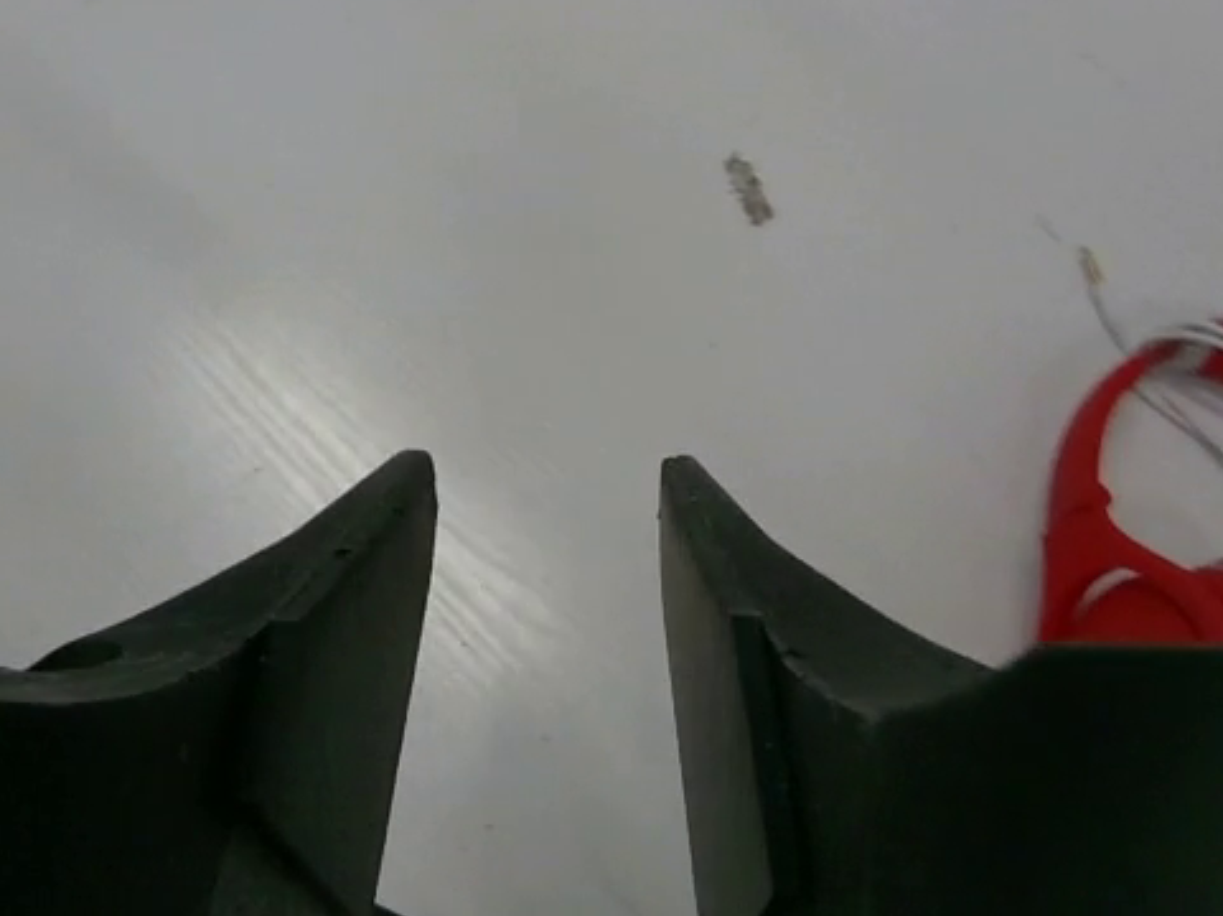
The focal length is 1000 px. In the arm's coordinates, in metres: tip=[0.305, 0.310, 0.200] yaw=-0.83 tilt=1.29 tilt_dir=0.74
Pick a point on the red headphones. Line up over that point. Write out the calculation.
Red headphones: pixel (1114, 591)
Going straight down, the gripper lands at: (565, 645)
Offset right in the image ≈ 0.156 m
Offset up in the image ≈ 0.009 m
Image right, in the arm's axes = (cos(yaw), sin(yaw)) = (cos(-0.83), sin(-0.83)) = (0.675, -0.738)
Image up, in the arm's axes = (-sin(yaw), cos(yaw)) = (0.738, 0.675)
Move = offset right * image right + offset up * image up = 0.156 * (0.675, -0.738) + 0.009 * (0.738, 0.675) = (0.112, -0.109) m
Goal = tip + move = (0.305, 0.310) + (0.112, -0.109) = (0.417, 0.201) m
Distance to move = sqrt(0.112^2 + (-0.109)^2) = 0.156 m
Lined up to begin with (within 0.02 m)? 0.156 >= 0.02, so no
